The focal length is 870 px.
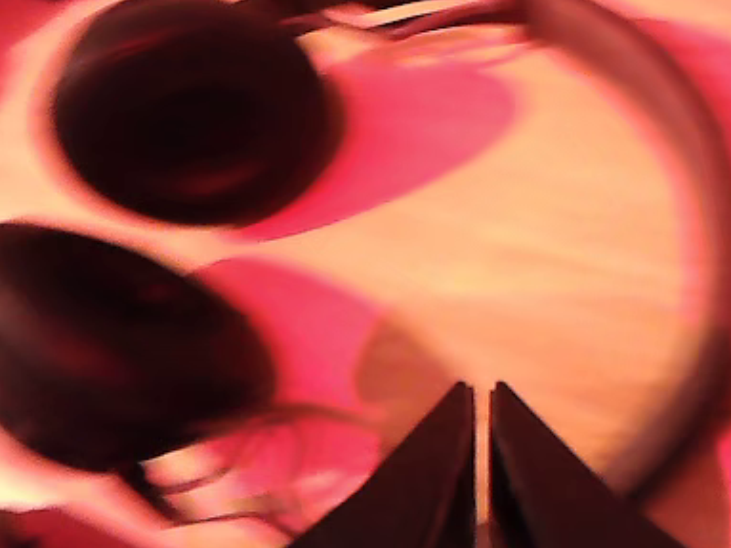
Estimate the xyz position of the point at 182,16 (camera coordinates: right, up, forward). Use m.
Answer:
(-0.046, 0.066, 0.225)

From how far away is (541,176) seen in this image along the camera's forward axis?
0.244 m

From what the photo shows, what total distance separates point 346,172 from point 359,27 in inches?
2.08

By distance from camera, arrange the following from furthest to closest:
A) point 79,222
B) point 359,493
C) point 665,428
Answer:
point 79,222 > point 665,428 > point 359,493

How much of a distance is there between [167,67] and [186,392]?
83 mm

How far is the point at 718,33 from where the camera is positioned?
9.36 inches

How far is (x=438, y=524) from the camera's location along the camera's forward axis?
3.58 inches

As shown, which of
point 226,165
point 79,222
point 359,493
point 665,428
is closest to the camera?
point 359,493

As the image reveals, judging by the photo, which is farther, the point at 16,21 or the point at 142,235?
the point at 16,21

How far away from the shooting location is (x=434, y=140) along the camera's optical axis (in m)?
0.259

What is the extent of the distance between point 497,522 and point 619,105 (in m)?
0.162

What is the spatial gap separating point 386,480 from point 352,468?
0.139 m

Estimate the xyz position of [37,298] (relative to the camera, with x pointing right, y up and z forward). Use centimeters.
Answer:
(-7.3, -0.5, 20.7)

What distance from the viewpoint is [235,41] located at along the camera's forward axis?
0.229 m

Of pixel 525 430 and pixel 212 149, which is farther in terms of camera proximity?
pixel 212 149

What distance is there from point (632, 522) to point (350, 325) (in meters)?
0.166

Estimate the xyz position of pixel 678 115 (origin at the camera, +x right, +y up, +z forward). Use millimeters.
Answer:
(85, 43, 228)

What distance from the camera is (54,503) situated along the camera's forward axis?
266 mm

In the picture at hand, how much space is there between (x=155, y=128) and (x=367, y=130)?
0.065 meters

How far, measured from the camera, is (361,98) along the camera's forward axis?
0.273 meters

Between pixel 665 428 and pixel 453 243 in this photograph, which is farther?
pixel 453 243

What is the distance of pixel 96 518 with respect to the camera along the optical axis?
0.260m

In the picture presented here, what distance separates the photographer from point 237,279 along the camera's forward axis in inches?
10.59
